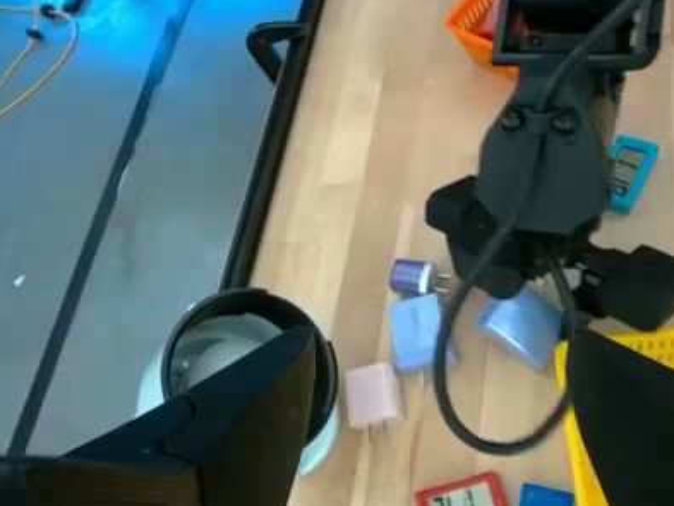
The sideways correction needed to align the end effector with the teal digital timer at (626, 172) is 7 inches right.
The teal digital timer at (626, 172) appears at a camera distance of 18 inches.
